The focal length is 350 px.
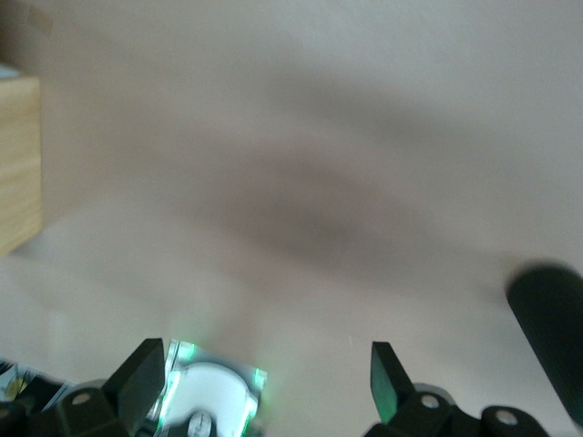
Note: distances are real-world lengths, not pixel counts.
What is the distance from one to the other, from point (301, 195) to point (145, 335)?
43.1 centimetres

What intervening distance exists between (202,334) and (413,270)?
0.388 metres

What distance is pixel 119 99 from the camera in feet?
1.485

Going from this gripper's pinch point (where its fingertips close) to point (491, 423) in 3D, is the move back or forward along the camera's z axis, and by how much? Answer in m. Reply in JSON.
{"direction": "back", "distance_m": 0.070}

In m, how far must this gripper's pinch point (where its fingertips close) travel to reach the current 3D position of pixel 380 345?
0.052

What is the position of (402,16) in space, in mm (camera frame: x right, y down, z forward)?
(113, -212, 364)

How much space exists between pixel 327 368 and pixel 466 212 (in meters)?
0.367

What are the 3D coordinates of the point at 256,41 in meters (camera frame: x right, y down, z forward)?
(-0.042, -0.202, 0.396)

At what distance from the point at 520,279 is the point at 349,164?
28.2 cm

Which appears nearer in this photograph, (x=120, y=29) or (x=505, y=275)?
(x=120, y=29)

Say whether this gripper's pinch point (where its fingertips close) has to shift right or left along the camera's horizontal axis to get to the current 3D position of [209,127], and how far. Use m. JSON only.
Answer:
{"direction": "left", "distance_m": 0.097}

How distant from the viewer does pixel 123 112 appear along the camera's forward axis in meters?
0.460

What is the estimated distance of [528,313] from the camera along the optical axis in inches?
17.11

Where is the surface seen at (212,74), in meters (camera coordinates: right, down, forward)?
(-0.097, -0.175, 0.420)

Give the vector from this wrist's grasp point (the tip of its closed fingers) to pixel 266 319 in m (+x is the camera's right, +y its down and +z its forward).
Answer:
(-0.036, 0.108, 0.433)

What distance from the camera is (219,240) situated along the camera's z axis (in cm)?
53.5

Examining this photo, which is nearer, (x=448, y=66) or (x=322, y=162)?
(x=448, y=66)

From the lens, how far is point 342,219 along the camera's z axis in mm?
486

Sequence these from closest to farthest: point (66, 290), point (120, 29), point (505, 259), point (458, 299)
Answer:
point (120, 29), point (505, 259), point (458, 299), point (66, 290)

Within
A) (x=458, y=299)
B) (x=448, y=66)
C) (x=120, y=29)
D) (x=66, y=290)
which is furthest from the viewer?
(x=66, y=290)

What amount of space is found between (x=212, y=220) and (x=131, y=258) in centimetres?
17.1

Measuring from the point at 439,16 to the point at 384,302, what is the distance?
38.4 centimetres

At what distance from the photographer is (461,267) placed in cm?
49.3

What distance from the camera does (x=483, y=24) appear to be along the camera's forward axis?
35.6cm

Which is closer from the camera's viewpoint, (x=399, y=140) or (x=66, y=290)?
(x=399, y=140)

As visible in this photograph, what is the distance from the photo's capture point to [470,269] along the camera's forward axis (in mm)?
492

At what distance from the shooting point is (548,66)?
0.365 m
